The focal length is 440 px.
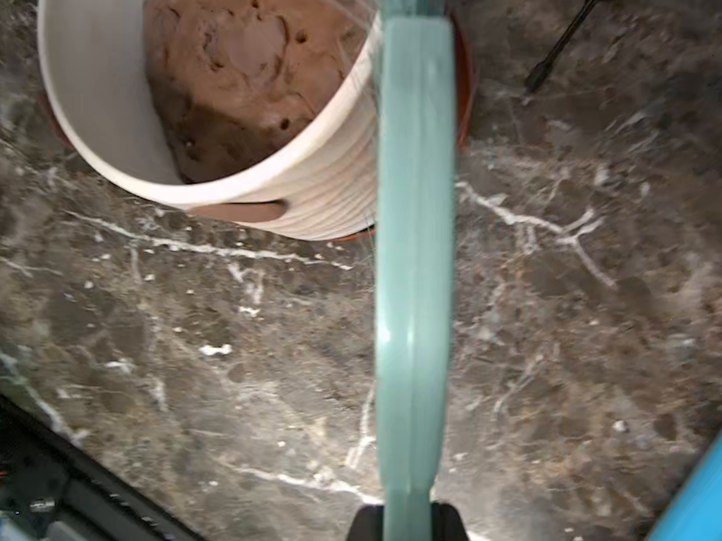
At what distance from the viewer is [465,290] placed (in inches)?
13.23

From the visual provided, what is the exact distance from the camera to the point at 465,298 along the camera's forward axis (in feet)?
1.10

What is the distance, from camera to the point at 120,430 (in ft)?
1.41

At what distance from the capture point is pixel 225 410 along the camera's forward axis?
395mm

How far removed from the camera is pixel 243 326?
0.40 m

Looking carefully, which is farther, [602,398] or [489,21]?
[489,21]

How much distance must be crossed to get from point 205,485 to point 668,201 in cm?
42.4

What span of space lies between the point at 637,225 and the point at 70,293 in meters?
0.51

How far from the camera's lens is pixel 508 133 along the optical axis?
33.3 centimetres

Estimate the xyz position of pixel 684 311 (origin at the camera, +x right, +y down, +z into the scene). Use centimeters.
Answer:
(22.4, 2.6, 28.6)

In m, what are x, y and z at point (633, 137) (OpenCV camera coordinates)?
(0.199, -0.090, 0.304)

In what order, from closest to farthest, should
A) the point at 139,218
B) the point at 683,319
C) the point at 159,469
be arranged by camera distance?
the point at 683,319 < the point at 159,469 < the point at 139,218

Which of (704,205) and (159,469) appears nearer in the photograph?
(704,205)

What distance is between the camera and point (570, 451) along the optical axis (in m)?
0.30

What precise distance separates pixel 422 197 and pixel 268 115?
0.772 ft

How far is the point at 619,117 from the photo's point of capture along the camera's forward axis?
0.31 meters

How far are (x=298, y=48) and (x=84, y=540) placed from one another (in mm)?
442

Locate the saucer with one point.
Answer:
(463, 68)
